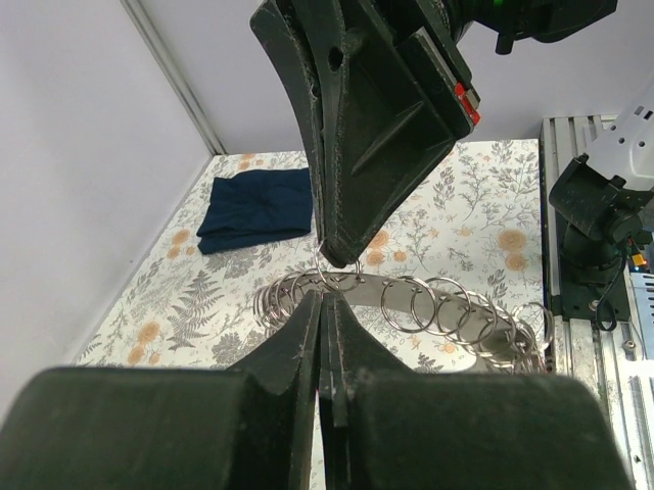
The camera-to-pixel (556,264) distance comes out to 53 cm.
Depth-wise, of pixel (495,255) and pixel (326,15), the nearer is pixel (326,15).
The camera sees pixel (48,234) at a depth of 64 cm.
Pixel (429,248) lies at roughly 61 cm from the camera.
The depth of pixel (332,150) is 16 cm.
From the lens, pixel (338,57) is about 16 cm away.
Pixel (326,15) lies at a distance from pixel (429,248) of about 49 cm.
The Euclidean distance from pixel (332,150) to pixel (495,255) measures 48 cm.
